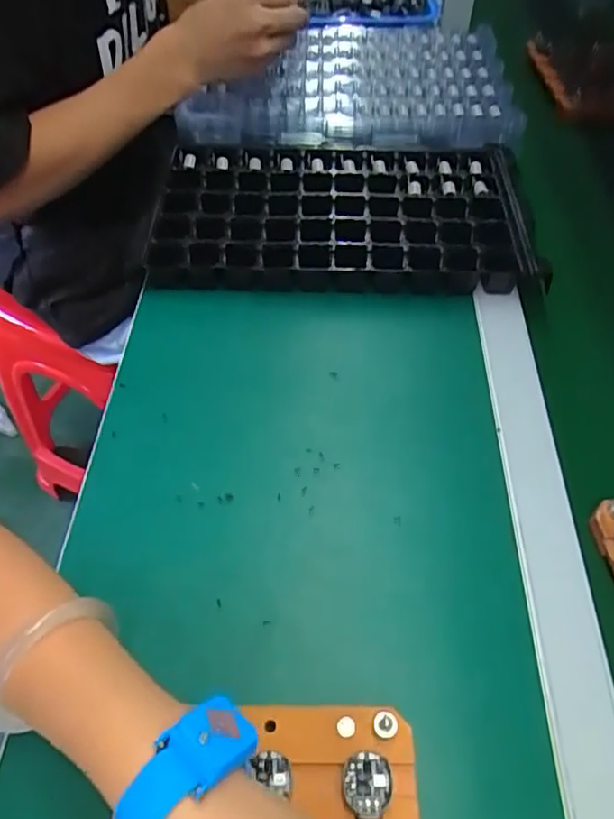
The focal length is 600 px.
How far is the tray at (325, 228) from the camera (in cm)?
58.4
